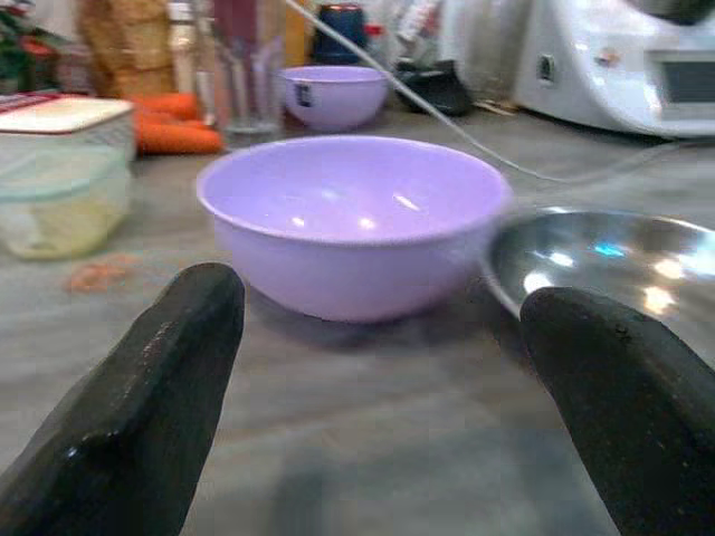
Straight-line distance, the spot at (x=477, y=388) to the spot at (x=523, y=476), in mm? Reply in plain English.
Somewhere around 40 mm.

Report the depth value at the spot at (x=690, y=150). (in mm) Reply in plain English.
It's 488 mm away.

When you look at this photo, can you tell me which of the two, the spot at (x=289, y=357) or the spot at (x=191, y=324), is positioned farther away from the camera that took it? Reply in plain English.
I'd go with the spot at (x=289, y=357).

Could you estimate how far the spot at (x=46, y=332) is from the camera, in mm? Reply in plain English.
207 mm or so.

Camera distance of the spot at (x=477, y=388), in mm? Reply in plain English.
That's 180 mm.

